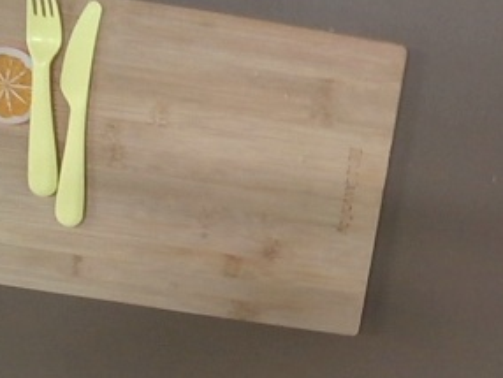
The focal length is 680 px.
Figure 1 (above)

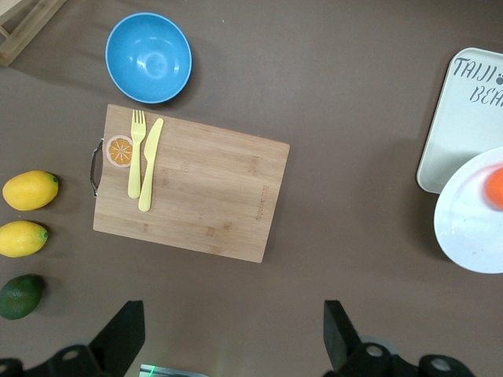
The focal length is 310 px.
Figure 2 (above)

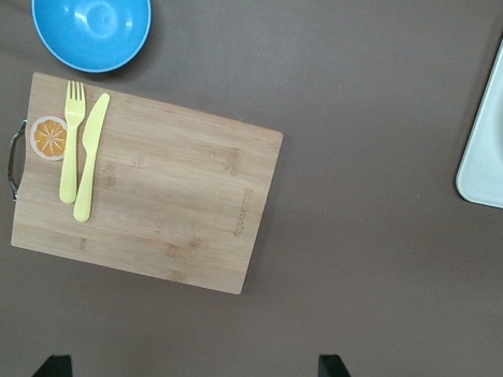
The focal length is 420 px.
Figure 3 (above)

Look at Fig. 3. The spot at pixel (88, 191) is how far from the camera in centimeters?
54.5 cm
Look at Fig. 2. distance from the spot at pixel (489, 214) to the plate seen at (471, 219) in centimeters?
3.5 cm
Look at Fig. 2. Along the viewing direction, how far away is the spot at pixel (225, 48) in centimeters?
53.1 cm
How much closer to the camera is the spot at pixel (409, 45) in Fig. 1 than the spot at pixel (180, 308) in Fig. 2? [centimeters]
11.2 cm
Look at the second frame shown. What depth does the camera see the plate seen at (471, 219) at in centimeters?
57.5 cm
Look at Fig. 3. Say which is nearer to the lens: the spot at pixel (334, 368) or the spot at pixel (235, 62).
The spot at pixel (334, 368)
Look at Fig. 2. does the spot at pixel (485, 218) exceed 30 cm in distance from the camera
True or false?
True
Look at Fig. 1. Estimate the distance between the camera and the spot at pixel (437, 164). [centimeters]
53.3 cm
